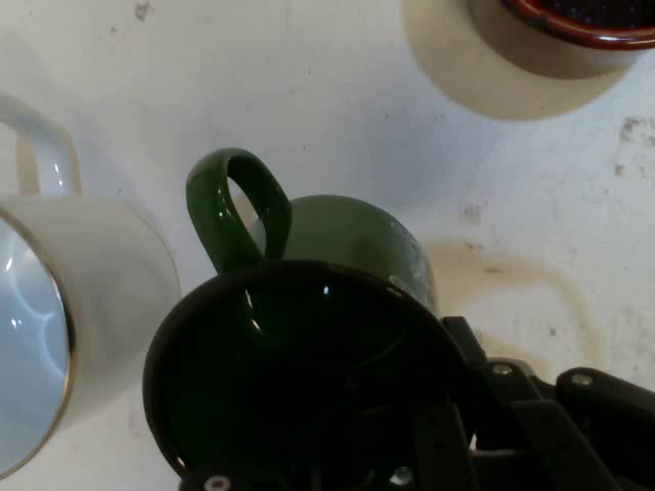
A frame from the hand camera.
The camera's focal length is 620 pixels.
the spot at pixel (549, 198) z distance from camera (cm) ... 26
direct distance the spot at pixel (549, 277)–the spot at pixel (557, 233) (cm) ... 2
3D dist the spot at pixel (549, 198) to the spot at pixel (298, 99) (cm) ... 12
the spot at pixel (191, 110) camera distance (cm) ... 29
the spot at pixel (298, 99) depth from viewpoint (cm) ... 28
